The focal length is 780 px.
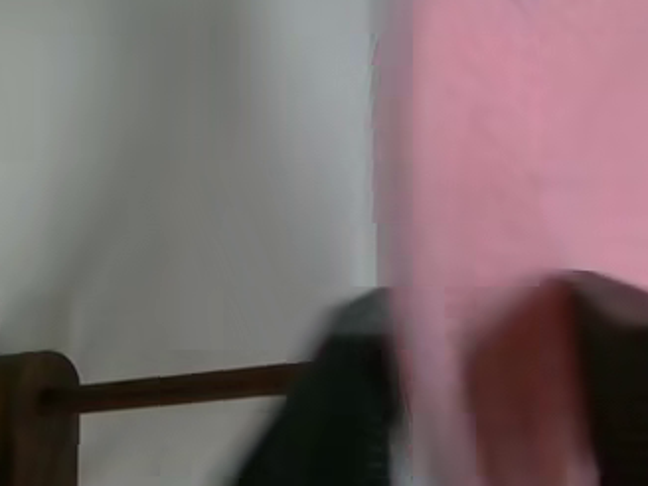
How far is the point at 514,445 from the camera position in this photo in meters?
0.084

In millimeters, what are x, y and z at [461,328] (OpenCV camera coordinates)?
(15, 9, 85)

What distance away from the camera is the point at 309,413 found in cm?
7.1

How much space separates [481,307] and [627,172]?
0.046m

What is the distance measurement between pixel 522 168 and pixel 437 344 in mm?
33

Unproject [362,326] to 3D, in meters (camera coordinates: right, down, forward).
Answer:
(0.004, 0.008, 0.079)

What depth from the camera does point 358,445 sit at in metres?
0.069

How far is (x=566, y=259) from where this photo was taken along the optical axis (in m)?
0.104

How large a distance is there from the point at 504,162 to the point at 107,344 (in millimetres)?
198

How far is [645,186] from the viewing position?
0.391 ft

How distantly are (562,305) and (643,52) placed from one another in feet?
0.184

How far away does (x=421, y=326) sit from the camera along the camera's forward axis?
0.081 metres

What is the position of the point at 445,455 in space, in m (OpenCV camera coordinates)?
(0.012, 0.021, 0.076)

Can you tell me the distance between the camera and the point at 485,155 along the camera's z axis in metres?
0.097

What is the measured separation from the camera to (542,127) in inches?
4.25

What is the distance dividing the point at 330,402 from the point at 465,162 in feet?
0.122

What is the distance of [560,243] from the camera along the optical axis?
103 millimetres
